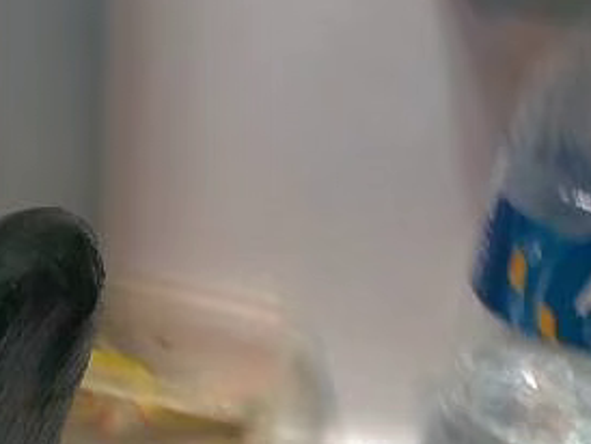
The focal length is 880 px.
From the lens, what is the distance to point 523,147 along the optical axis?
223mm

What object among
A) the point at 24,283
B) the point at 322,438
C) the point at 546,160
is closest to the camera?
the point at 24,283

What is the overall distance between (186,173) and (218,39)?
0.148ft

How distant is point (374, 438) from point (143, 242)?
10.2 cm

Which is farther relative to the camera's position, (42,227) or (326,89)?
(326,89)

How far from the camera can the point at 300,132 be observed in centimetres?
26.9

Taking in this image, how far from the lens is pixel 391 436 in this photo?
301 mm

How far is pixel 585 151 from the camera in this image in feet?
0.690

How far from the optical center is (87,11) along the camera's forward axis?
26.2cm

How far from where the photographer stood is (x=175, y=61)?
266 mm

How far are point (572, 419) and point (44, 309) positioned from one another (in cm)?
19.9

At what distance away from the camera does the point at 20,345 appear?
7.6 centimetres

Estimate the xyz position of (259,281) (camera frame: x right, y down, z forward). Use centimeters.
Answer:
(-1.2, 1.9, 29.2)

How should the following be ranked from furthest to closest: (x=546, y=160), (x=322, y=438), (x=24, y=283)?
(x=322, y=438) > (x=546, y=160) > (x=24, y=283)

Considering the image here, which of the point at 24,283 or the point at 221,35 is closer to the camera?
the point at 24,283

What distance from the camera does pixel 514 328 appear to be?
233 mm

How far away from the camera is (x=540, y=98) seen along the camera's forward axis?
22.0 cm

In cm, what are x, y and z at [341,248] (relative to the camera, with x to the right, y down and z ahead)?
(1.5, 0.8, 28.2)

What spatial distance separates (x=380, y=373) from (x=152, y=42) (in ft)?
0.430

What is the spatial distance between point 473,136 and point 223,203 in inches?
3.22

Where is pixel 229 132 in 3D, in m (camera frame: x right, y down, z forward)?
(-0.020, -0.028, 0.273)

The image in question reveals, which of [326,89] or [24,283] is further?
[326,89]

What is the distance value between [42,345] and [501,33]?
7.56 inches
